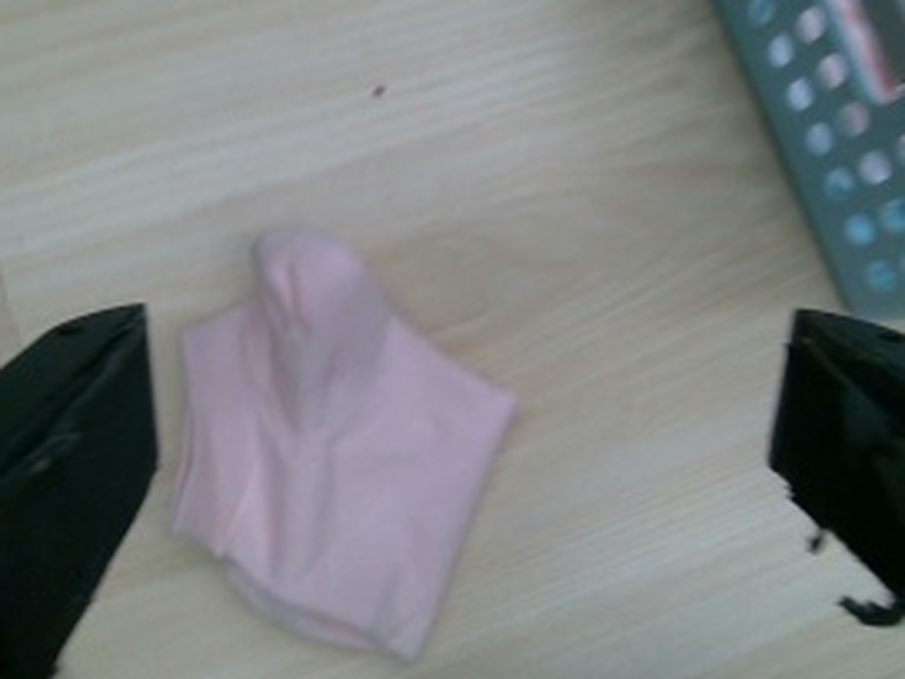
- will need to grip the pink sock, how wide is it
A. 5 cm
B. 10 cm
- B
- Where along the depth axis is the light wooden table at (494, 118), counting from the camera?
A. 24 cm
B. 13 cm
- A
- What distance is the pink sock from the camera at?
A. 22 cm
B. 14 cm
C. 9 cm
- A
